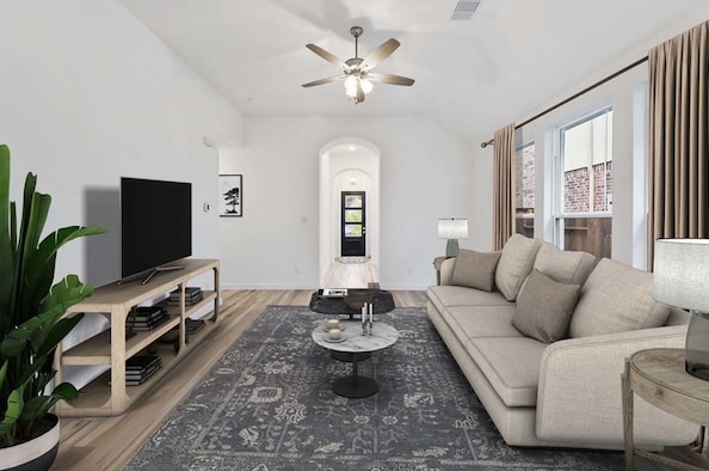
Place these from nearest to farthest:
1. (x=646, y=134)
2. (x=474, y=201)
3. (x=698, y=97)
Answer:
(x=698, y=97), (x=646, y=134), (x=474, y=201)

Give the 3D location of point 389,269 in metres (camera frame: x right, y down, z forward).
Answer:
(0.58, 0.56, 6.34)

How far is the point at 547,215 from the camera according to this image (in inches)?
168

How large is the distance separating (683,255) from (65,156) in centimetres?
331

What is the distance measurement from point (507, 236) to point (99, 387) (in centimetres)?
449

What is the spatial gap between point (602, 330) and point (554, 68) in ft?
8.39

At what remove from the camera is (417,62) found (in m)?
3.96

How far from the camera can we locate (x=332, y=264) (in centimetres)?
1022

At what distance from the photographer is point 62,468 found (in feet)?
6.10

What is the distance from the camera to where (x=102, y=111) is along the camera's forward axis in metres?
2.81

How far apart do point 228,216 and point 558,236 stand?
478 centimetres

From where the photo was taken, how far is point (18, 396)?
1.54m

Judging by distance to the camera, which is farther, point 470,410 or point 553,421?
point 470,410

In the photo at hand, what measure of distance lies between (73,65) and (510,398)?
333 cm

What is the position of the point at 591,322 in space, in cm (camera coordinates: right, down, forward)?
(130, 47, 211)

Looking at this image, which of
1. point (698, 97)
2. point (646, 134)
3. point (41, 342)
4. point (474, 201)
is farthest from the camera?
point (474, 201)

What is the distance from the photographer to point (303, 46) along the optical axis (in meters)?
3.59

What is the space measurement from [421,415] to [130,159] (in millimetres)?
2940

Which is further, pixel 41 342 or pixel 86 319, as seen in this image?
pixel 86 319

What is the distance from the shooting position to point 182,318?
3.11m

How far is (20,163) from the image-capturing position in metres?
2.16

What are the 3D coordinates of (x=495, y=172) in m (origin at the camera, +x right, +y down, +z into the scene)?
(1.91, -0.85, 5.19)

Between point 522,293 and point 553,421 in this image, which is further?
point 522,293
